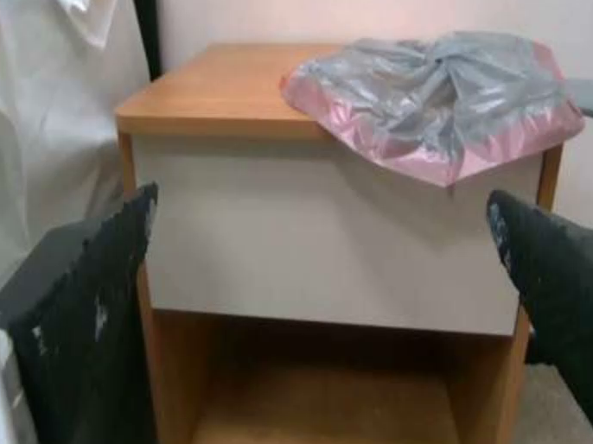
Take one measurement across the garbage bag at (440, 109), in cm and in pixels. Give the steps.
Physical size ≈ 18.7 cm
Edge pixels: (317, 120), (571, 99)
Size in the image = √((571 - 317)² + (120 - 99)²) = 255 px
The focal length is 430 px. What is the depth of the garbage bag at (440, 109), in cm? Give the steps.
Depth = focal length · physical size / size in the image = 430 · 18.7 / 255 = 31.5 cm
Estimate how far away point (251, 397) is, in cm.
63.0
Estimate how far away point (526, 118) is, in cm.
29.6
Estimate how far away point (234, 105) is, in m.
0.382
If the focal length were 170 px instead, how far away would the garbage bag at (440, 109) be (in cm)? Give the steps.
Depth = focal length · physical size / size in the image = 170 · 18.7 / 255 = 12.5 cm
